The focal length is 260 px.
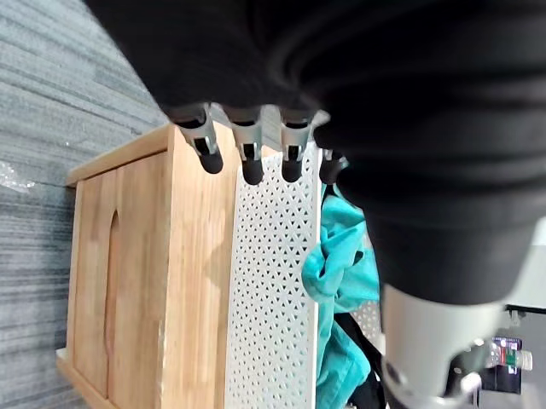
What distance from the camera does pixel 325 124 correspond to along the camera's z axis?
0.07 metres

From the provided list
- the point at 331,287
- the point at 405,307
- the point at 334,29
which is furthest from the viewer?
the point at 331,287

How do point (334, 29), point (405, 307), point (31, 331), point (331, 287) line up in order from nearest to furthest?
point (334, 29)
point (405, 307)
point (331, 287)
point (31, 331)

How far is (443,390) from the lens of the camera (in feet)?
0.23

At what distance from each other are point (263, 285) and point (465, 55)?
0.30m

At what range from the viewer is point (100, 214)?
1.472ft

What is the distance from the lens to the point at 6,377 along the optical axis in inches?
19.80

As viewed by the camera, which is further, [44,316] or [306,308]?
[44,316]

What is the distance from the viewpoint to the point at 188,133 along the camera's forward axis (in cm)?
13.5

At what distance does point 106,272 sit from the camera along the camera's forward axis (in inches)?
16.78

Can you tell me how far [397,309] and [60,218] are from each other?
28.51 inches

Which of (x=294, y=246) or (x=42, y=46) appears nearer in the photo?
(x=294, y=246)

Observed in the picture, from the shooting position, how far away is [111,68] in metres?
0.66

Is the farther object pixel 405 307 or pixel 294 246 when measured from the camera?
pixel 294 246

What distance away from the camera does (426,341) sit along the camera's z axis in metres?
0.07

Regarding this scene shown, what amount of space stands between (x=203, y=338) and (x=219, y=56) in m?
0.33

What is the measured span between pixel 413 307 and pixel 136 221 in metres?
0.38

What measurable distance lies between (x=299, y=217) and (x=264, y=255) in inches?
2.75

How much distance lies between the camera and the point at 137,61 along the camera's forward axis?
74 millimetres

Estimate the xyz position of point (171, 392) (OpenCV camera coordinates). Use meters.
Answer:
(-0.125, 0.206, 0.300)

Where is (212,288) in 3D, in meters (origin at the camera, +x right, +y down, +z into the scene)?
(-0.087, 0.095, 0.330)

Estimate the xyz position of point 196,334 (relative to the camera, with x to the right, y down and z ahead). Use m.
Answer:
(-0.101, 0.146, 0.314)

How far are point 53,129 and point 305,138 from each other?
2.262ft
